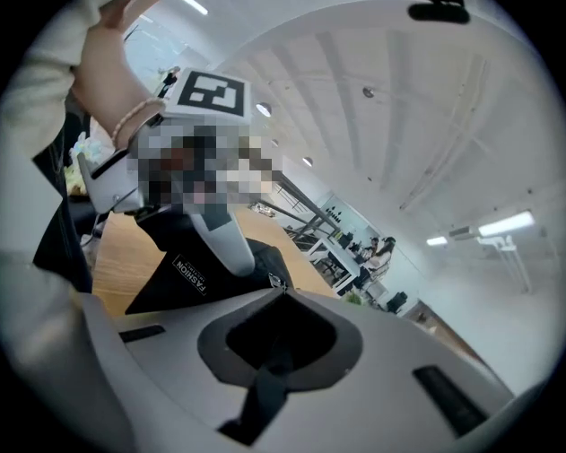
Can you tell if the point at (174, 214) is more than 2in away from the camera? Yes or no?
yes
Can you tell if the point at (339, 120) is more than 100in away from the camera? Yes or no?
yes
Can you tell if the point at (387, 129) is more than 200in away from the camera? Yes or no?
no
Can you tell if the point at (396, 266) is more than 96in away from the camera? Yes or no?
yes
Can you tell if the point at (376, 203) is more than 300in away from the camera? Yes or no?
no
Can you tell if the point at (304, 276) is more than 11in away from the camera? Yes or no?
yes
